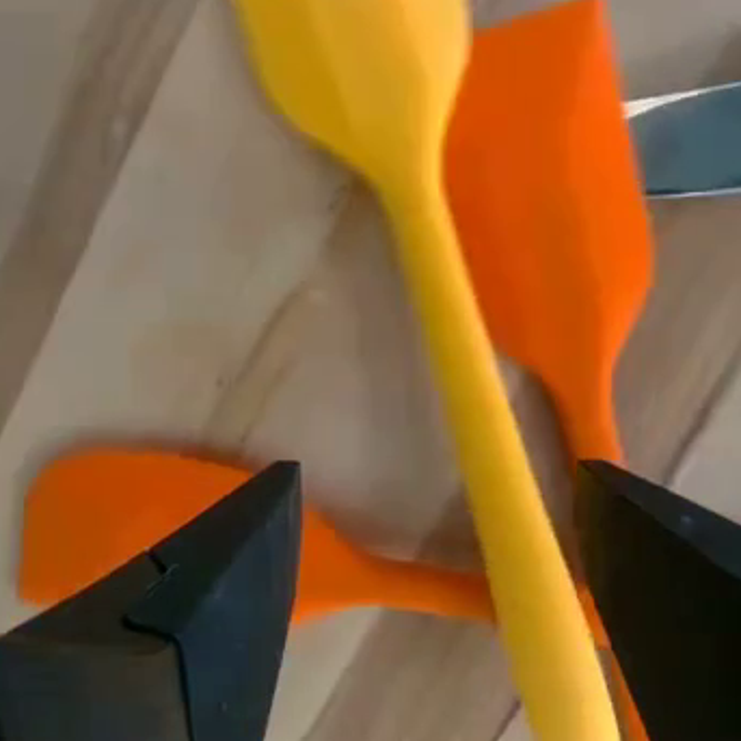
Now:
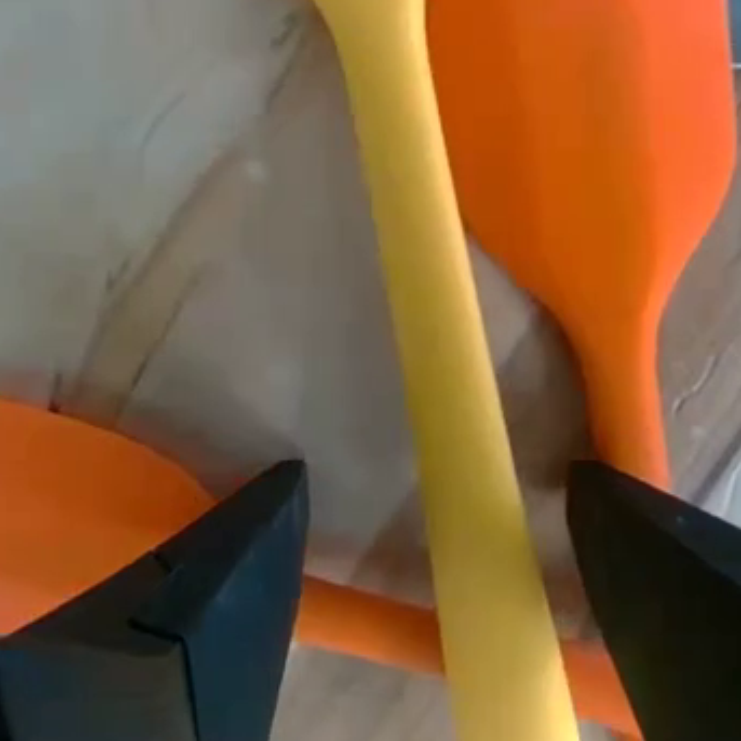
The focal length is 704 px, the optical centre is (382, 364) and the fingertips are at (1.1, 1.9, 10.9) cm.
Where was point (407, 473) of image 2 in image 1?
[450, 480]
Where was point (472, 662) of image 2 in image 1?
[514, 612]
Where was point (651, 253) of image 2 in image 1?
[600, 330]
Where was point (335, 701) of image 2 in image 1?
[410, 648]
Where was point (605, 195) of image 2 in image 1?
[566, 293]
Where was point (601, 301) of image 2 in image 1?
[570, 361]
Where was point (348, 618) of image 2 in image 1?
[415, 585]
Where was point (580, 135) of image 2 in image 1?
[544, 255]
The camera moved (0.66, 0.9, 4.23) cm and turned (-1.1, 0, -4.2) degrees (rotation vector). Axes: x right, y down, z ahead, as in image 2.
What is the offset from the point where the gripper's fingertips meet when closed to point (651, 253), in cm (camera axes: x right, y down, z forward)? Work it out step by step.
Match in image 1: (600, 330)
Lens distortion: small
With the camera's turn undone = (600, 330) rotated by (1.1, 0, 4.2) degrees = (603, 333)
Shift in y = 333 − 253 = 80 px
Pixels from centre = 333 − 364 = -31 px
Depth = (focal length × move down − pixels from centre × move ahead) ÷ shift = (704 × 0.9 − (-31) × 4.23) ÷ 80 = (633.6 − (-131.13)) ÷ 80 = 764.73 ÷ 80 = 9.6 cm
Right of the camera = (x − centre x) × depth ÷ focal length = (651 − 382) × 9.6 ÷ 704 = 3.7 cm
Down from the camera = (y − centre y) × depth ÷ focal length = (253 − 364) × 9.6 ÷ 704 = -1.5 cm
From the fingertips = (right, down, depth) − fingertips = (3.7, -1.5, 9.6) − (1.1, 1.9, 10.9) = (2.6, -3.4, -1.3) cm
Between the fingers? no
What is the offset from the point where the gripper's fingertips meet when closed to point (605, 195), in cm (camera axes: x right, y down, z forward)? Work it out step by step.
Match in image 1: (566, 293)
Lens distortion: small
With the camera's turn undone = (566, 293) rotated by (1.1, 0, 4.2) degrees = (572, 293)
Shift in y = 293 − 195 = 98 px
Pixels from centre = 293 − 364 = -71 px
Depth = (focal length × move down − pixels from centre × move ahead) ÷ shift = (704 × 0.9 − (-71) × 4.23) ÷ 98 = (633.6 − (-300.33)) ÷ 98 = 933.93 ÷ 98 = 9.5 cm
Right of the camera = (x − centre x) × depth ÷ focal length = (605 − 382) × 9.5 ÷ 704 = 3.0 cm
Down from the camera = (y − centre y) × depth ÷ focal length = (195 − 364) × 9.5 ÷ 704 = -2.3 cm
From the fingertips = (right, down, depth) − fingertips = (3.0, -2.3, 9.5) − (1.1, 1.9, 10.9) = (1.9, -4.2, -1.4) cm
Between the fingers? no
